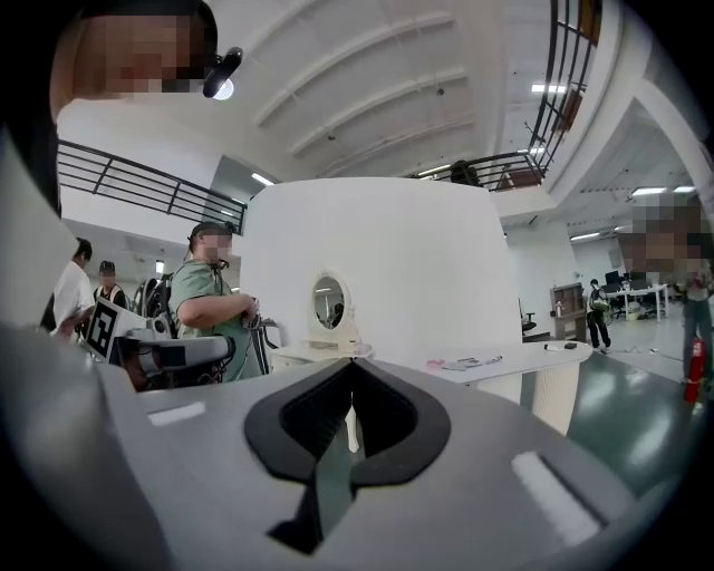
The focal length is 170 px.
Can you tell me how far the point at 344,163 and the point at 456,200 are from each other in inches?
213.03

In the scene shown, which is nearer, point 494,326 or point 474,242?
point 494,326

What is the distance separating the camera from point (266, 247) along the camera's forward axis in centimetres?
257.9

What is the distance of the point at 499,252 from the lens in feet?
3.52

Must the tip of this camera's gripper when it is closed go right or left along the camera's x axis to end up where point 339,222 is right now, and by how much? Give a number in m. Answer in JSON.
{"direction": "left", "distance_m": 0.184}

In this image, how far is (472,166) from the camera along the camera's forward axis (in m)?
2.75

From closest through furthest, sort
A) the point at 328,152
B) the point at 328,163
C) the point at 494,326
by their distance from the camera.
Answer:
the point at 494,326 < the point at 328,152 < the point at 328,163

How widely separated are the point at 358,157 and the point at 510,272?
5775 millimetres

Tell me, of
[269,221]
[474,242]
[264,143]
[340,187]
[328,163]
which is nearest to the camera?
[474,242]

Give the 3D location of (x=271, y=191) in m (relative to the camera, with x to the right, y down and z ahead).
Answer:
(-1.611, -1.705, 2.796)

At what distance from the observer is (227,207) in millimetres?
3011

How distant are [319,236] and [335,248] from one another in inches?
12.01

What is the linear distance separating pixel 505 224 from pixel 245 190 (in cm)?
667.3

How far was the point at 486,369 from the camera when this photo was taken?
69.4cm

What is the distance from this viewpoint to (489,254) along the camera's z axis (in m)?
1.11

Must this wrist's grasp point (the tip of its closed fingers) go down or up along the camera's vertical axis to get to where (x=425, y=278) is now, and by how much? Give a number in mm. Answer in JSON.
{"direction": "up", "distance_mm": 75}

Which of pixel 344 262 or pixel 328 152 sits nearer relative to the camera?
pixel 344 262

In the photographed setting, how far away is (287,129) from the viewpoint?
3813 mm

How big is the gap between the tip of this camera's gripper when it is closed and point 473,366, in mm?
1033

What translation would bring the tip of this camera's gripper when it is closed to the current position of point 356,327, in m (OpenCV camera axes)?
(0.007, 0.396, 1.488)

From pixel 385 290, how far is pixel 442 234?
694 millimetres

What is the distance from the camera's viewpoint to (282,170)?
4629 mm

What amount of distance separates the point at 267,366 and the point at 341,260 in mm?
1437

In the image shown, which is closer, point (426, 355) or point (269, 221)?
point (426, 355)

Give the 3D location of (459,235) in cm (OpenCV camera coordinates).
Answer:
(84.5, -37.1, 124.3)

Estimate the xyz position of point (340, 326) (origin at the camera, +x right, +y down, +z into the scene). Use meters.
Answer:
(-0.156, 0.452, 1.642)

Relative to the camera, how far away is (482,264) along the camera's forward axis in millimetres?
1131
